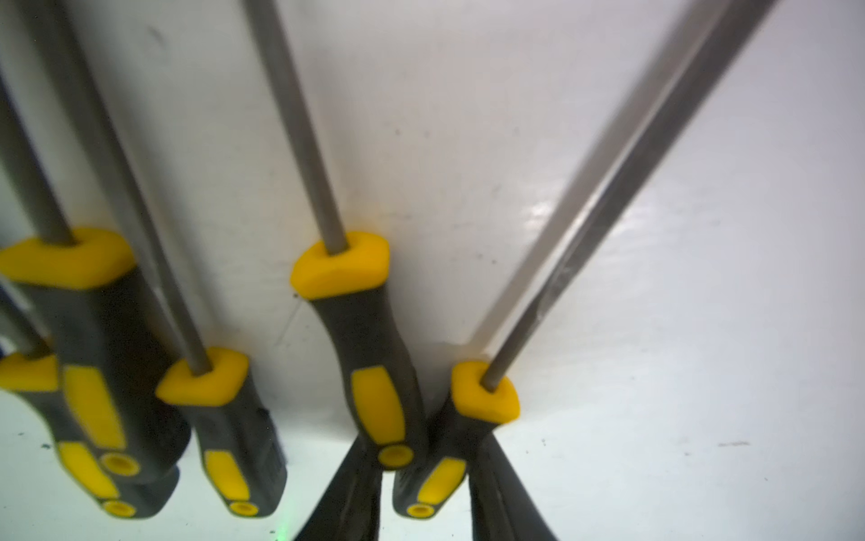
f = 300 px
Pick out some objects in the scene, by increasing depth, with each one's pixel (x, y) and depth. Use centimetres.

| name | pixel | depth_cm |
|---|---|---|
| black yellow handled file | [111, 366] | 5.7 |
| black yellow handled file | [470, 413] | 7.0 |
| black yellow handled file | [242, 456] | 7.5 |

